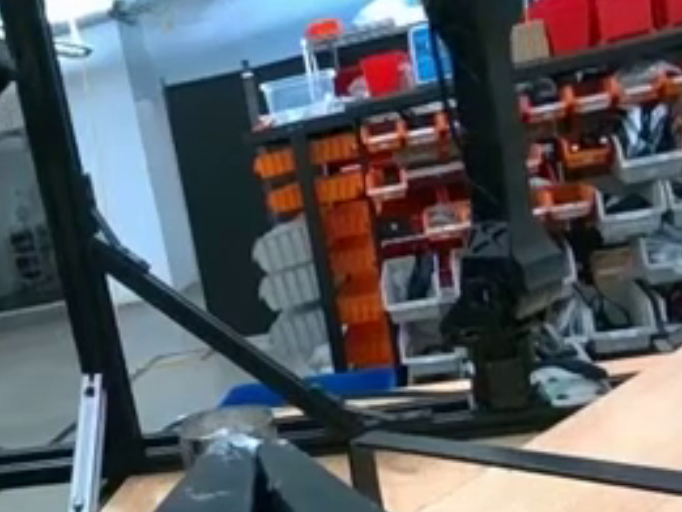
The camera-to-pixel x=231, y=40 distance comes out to 5.3 m.
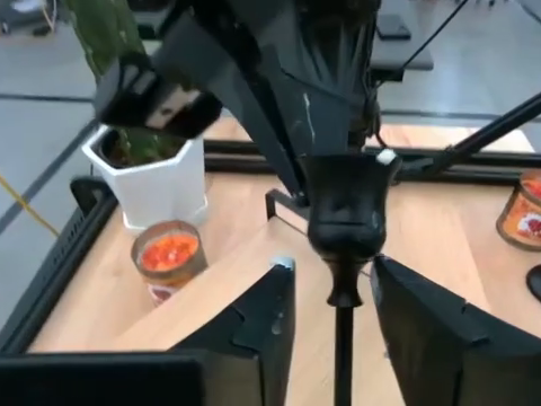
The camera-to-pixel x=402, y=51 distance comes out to 0.8 m.
